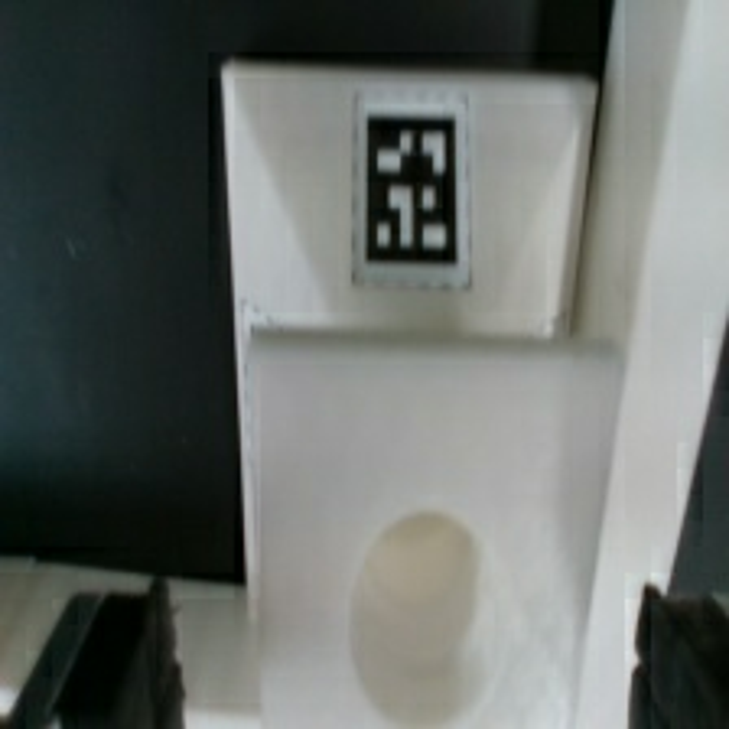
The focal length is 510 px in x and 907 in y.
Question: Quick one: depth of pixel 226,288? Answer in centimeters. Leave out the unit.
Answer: 13.3

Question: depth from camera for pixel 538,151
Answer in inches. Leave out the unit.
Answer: 4.8

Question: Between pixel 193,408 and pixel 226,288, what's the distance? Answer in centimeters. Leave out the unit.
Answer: 2.2

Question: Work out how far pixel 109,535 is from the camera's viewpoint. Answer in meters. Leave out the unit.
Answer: 0.149

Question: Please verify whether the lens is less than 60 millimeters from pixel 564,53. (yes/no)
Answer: no

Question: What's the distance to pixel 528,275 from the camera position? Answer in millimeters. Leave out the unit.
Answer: 127

